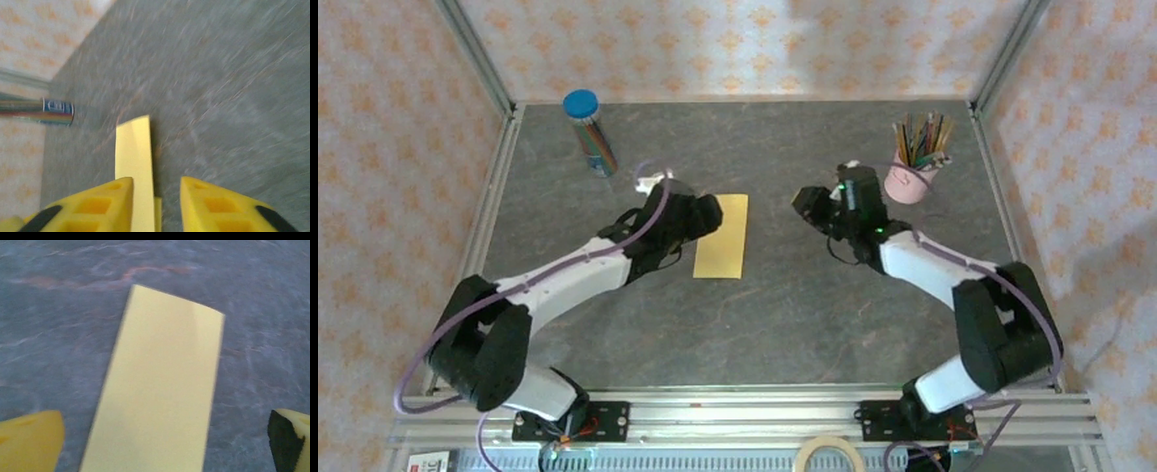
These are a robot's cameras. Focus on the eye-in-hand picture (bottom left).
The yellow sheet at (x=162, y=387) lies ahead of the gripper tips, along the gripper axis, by 4.3 in.
